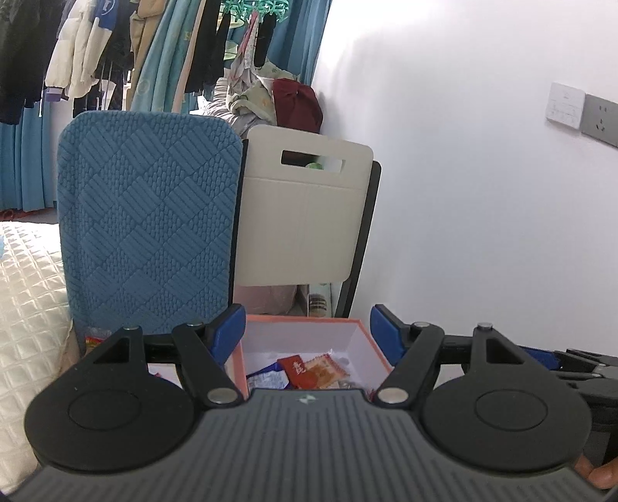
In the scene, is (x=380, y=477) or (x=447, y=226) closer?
(x=380, y=477)

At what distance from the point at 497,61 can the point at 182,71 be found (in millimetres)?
1130

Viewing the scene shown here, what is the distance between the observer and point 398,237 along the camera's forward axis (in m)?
0.862

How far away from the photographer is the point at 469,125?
0.605 metres

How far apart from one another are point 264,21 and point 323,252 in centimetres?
110.9

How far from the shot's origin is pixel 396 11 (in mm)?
810

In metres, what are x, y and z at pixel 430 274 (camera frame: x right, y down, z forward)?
(0.320, 0.081, 0.734)

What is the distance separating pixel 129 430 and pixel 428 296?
0.785 meters

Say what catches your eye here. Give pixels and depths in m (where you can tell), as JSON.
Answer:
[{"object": "orange cracker packet", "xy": [323, 370], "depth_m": 0.636}, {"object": "white wall", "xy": [483, 193], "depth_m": 0.583}, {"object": "quilted bed", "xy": [27, 294]}, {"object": "cream folding board", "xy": [305, 218], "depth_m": 0.650}, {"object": "blue padded panel", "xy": [149, 228], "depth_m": 0.492}, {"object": "red packet", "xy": [297, 372], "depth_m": 0.600}]

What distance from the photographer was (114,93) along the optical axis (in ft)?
3.326

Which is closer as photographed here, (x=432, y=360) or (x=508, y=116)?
(x=432, y=360)

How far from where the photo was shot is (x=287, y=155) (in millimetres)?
607

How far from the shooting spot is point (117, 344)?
0.248ft

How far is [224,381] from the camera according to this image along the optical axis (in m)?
0.065

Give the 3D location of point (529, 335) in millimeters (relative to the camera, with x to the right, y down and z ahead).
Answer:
(448, 187, 447)

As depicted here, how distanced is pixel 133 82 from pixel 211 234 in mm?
993

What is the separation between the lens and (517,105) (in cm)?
46.9

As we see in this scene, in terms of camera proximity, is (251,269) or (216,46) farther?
(216,46)
